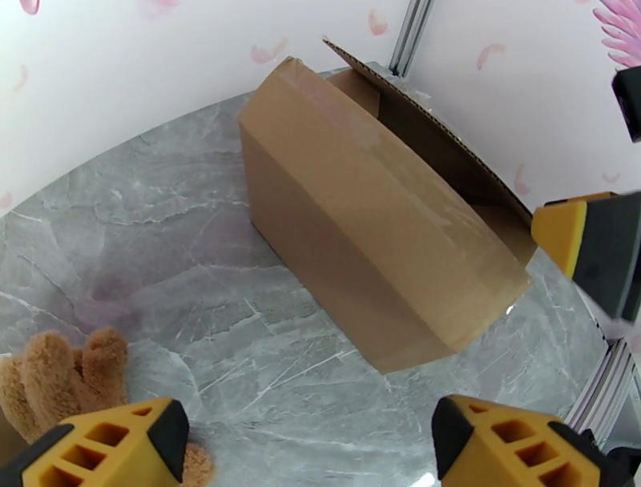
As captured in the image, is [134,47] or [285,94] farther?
[134,47]

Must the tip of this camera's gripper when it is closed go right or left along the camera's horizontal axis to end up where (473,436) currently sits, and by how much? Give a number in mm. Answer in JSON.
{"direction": "right", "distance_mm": 37}

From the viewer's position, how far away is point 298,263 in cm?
33.5

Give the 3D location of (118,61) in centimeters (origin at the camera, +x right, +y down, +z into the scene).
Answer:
(-25.0, -24.3, 32.0)

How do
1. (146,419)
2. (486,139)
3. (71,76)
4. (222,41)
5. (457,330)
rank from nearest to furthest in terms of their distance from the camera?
(146,419), (457,330), (71,76), (222,41), (486,139)

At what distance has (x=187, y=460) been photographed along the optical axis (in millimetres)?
240

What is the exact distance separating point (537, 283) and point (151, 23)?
2.086 ft

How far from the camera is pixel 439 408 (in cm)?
8.8

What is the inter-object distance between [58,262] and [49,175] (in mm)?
151

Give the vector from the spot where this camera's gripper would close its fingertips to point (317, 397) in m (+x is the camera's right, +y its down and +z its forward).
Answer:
(0.002, 0.098, 0.225)

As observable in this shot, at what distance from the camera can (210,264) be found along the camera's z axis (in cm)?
36.4

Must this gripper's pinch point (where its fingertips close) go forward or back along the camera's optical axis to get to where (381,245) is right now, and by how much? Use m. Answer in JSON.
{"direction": "forward", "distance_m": 0.116}

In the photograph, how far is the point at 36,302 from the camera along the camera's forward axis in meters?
0.305

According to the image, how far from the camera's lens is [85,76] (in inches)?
11.91

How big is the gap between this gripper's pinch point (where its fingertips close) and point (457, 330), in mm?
130

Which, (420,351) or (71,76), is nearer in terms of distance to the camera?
(420,351)

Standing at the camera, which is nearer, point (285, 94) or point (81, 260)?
point (285, 94)

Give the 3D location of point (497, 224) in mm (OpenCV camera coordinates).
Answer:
(131, -19, 214)

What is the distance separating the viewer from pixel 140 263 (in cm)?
35.3

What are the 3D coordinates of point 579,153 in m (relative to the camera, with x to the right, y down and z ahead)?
(0.432, -0.158, 0.391)

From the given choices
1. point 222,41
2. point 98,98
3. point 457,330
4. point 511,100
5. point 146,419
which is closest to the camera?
point 146,419

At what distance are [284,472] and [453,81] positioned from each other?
680 mm

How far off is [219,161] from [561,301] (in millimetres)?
545

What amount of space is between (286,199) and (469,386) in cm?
29.1

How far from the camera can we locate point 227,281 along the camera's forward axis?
0.359 m

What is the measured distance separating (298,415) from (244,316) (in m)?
0.116

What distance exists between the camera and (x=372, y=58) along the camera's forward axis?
58.8 cm
